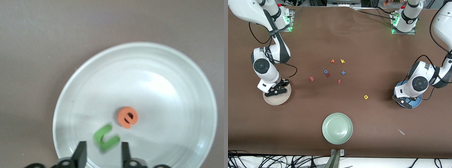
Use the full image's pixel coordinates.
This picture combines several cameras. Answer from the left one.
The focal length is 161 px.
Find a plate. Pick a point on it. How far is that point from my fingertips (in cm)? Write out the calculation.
Where the fingertips would meet: pixel (104, 151), depth ≈ 16.4 cm
Plate: pixel (168, 76), depth ≈ 19.8 cm
Forward = object depth - fingertip depth = 19.8 - 16.4 = 3.4 cm
Right of the fingertips ≈ 7.6 cm
Down from the fingertips ≈ -8.1 cm
Straight-line distance = √(forward² + right² + down²) = √(3.4² + 7.6² + (-8.1)²) = 11.6 cm
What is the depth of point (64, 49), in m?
0.191
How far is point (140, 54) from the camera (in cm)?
18.4
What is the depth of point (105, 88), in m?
0.194
